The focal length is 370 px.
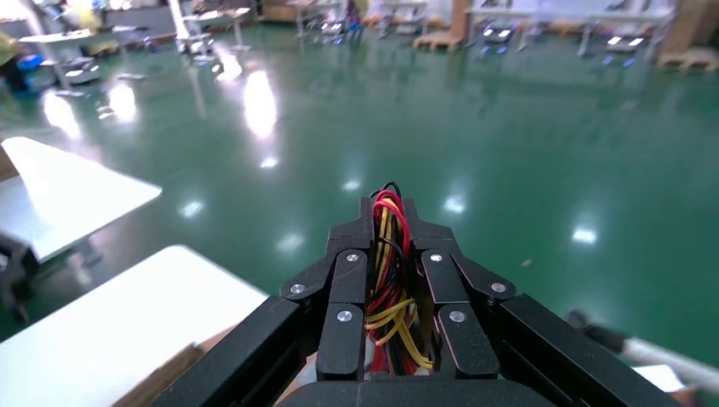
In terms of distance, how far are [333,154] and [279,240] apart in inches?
43.67

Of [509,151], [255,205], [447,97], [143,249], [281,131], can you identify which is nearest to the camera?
[143,249]

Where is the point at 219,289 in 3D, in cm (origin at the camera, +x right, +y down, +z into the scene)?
(-38.8, 22.2, 99.9)

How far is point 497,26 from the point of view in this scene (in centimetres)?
628.2

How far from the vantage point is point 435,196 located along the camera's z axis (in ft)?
8.052

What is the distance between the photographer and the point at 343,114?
3776mm

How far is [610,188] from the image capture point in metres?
2.476

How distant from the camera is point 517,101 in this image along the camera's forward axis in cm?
397.9

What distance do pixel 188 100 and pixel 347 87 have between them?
186.0cm

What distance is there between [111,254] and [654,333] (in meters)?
2.726

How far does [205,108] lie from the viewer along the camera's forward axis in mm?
4041

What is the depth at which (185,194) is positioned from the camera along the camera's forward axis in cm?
261.0

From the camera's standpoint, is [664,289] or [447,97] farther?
[447,97]

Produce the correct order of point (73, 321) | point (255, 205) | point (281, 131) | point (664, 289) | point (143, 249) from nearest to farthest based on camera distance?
point (73, 321), point (664, 289), point (143, 249), point (255, 205), point (281, 131)

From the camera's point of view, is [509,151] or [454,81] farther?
[454,81]

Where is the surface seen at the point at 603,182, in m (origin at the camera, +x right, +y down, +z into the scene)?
(1.672, -0.174, 2.548)

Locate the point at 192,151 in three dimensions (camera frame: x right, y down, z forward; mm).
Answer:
(-1463, -487, 3180)

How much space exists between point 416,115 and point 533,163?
4.258ft

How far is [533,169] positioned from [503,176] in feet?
0.920

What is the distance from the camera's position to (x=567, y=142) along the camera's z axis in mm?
3096

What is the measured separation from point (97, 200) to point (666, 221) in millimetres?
2920

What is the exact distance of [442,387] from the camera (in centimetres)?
6.6

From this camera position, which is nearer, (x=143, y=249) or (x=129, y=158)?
(x=143, y=249)
